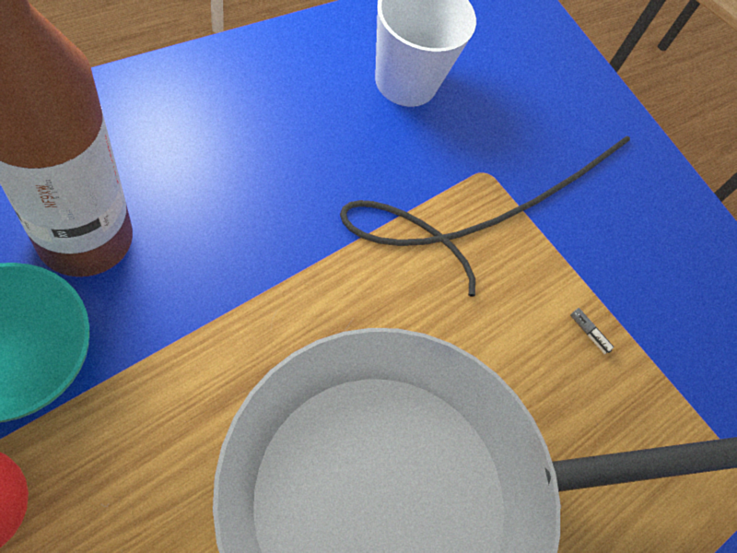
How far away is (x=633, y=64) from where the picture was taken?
6.353 feet

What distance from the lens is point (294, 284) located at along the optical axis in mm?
594

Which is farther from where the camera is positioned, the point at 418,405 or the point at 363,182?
the point at 363,182

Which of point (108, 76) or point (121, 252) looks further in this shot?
point (108, 76)

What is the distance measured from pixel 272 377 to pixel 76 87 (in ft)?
0.752

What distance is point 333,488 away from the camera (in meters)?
0.522

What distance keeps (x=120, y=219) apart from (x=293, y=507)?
0.249 meters

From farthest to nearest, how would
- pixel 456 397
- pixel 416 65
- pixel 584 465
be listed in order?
pixel 416 65 > pixel 456 397 > pixel 584 465

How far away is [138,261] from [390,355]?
218 millimetres

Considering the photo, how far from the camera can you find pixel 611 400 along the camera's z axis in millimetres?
594

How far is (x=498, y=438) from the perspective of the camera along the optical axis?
547mm

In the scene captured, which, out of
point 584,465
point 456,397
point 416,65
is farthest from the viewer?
point 416,65

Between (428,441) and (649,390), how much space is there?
0.658 feet

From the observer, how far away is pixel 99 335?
54.9 centimetres

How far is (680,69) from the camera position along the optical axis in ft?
6.425

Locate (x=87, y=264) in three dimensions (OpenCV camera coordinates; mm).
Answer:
(-217, -9, 552)

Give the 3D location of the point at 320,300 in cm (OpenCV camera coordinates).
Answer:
(-4.0, 1.9, 59.1)

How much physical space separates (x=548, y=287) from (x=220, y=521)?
341 mm

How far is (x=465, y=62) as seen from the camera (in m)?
0.736

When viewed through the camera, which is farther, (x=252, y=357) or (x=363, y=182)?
(x=363, y=182)

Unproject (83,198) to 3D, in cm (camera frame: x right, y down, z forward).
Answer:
(-19.1, -5.2, 47.9)

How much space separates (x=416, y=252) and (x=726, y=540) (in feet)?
1.099

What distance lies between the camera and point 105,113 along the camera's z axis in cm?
63.8
